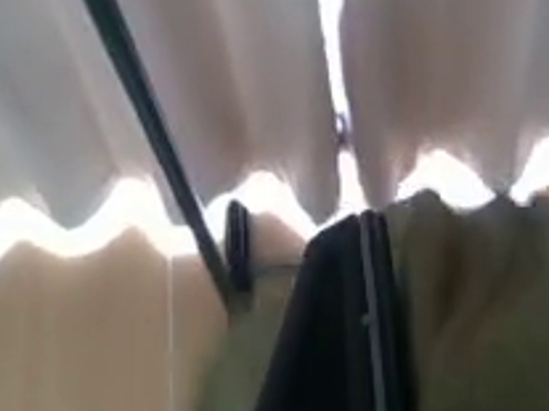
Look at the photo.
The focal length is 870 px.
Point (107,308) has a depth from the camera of 1303 mm.
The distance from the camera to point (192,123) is 1142 mm.
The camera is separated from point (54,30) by 1008 mm.
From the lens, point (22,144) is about 1134 mm away.
